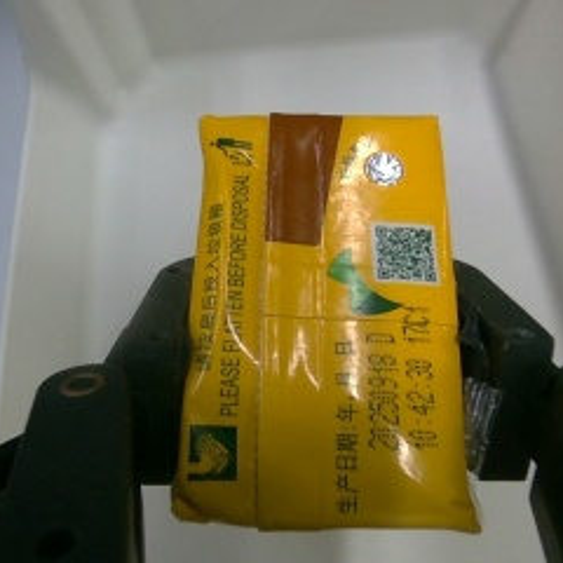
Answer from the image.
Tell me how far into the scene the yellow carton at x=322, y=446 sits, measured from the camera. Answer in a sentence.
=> The picture puts the yellow carton at x=322, y=446 at a depth of 7.4 centimeters.
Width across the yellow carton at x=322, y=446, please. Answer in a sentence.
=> The true width of the yellow carton at x=322, y=446 is 4.2 centimeters.
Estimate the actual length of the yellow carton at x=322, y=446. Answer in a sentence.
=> In real life, the yellow carton at x=322, y=446 is about 6.6 centimeters long.
